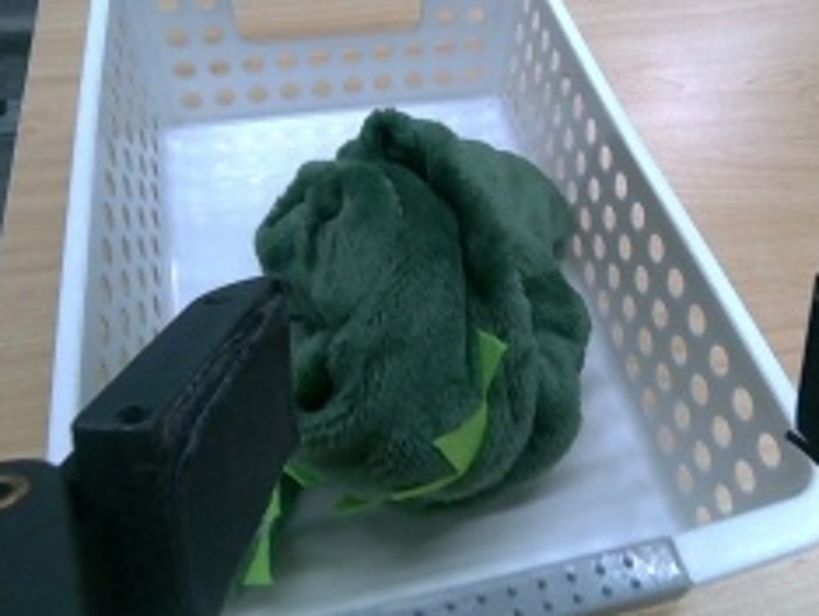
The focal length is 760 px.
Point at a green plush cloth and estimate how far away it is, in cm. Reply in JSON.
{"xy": [414, 232], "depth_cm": 19.0}
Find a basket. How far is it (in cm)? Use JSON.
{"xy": [684, 498], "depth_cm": 23.8}
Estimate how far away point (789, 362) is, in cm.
28.7
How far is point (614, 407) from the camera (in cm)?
26.5
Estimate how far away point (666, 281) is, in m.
0.23
